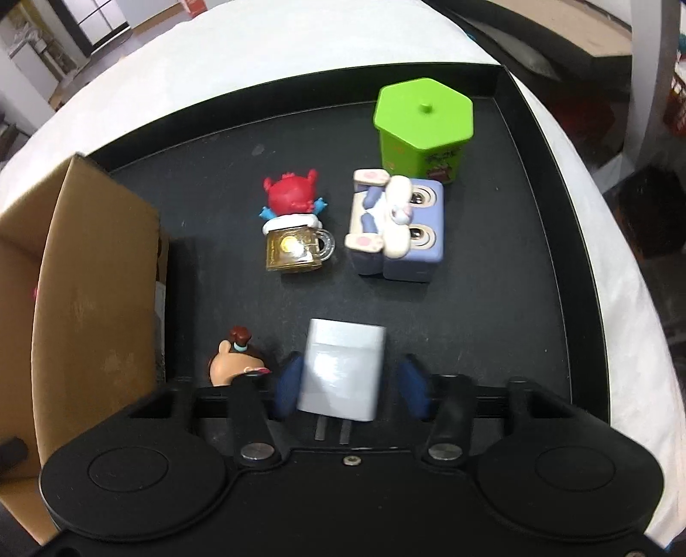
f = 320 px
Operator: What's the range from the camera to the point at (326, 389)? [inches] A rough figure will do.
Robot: The point at (326, 389) sits 6 inches from the camera.
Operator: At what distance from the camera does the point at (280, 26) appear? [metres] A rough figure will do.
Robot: The camera is separated from the point at (280, 26) by 0.30 metres.
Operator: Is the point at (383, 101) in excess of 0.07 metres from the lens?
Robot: Yes.
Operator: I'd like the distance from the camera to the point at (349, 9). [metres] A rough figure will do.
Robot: The estimated depth of the point at (349, 9) from the camera is 0.30 metres.
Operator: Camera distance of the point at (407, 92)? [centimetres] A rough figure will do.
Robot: The distance between the lens and the point at (407, 92) is 16 centimetres.
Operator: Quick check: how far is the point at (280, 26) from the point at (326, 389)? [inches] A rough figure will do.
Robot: As the crow flies, the point at (280, 26) to the point at (326, 389) is 17 inches.
